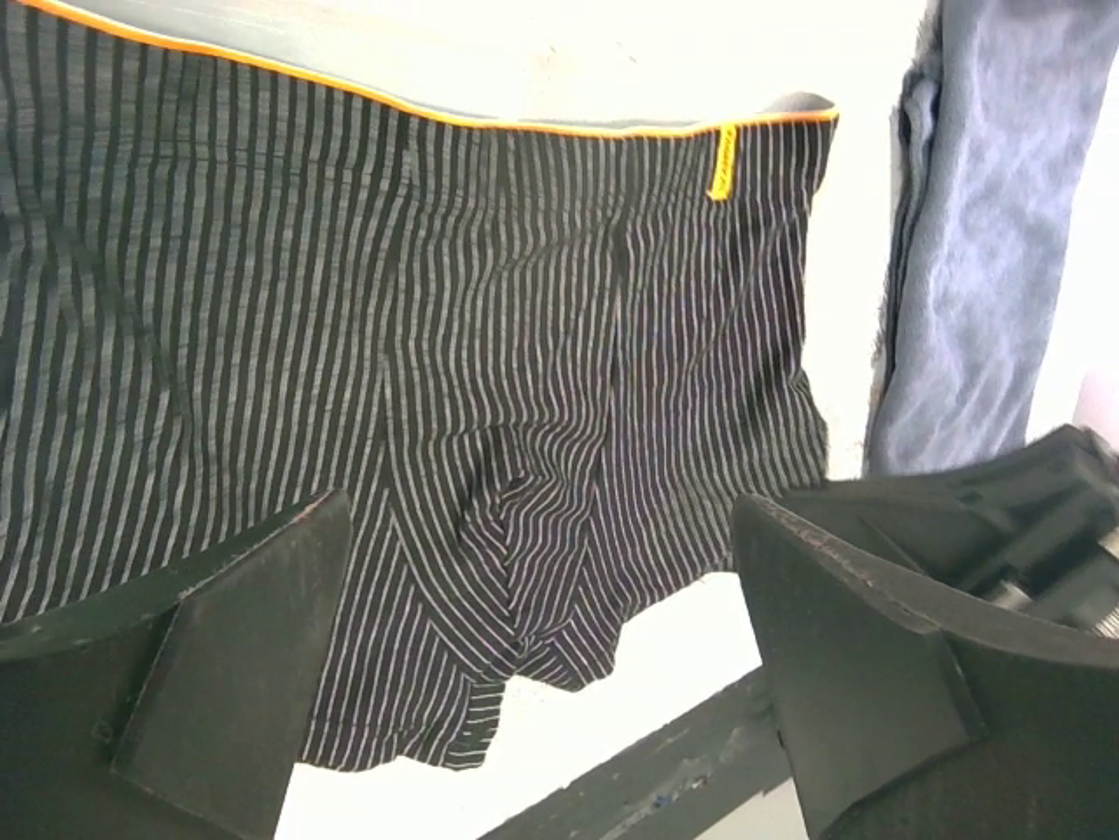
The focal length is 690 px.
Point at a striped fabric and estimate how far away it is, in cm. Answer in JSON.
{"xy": [282, 287], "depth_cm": 20.8}
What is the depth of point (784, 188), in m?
0.305
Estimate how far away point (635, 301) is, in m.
0.281
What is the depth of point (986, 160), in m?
0.346
